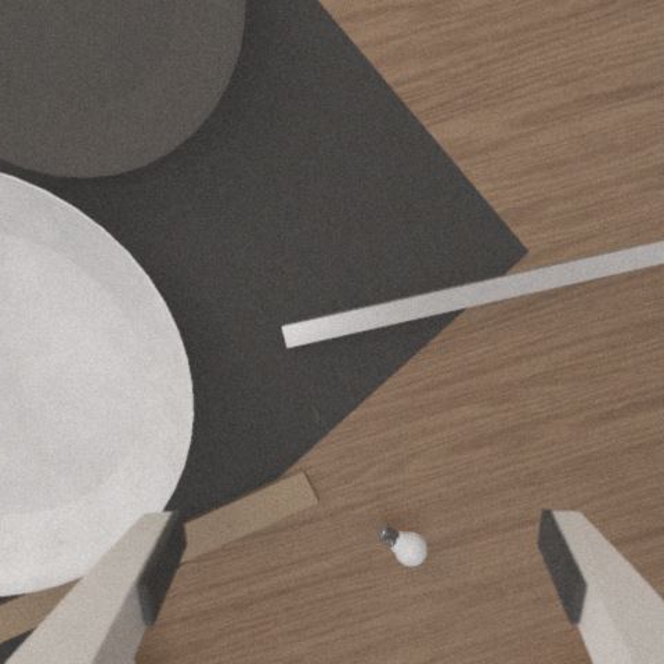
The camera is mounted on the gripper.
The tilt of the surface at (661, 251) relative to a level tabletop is 1 deg.
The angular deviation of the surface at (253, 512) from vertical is 90 deg.
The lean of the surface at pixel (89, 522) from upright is 57 deg.
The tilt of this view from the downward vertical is 13 deg.
